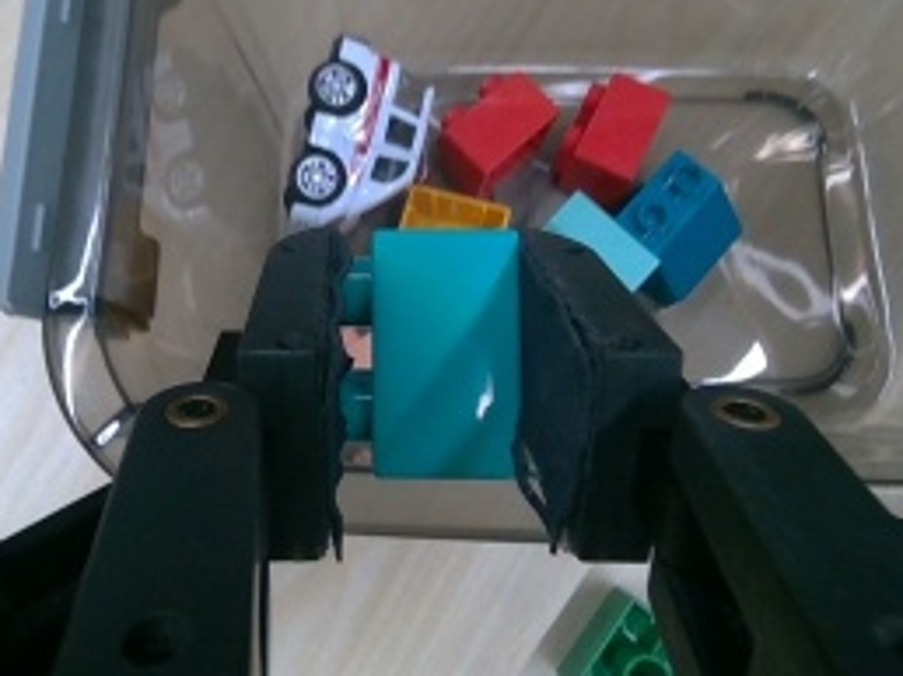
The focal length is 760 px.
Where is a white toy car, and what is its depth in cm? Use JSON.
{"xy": [358, 166], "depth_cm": 22.6}
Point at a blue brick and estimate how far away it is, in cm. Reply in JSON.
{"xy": [677, 215], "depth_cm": 22.4}
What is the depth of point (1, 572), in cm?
6.2
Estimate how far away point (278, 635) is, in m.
0.235
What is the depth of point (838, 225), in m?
0.253
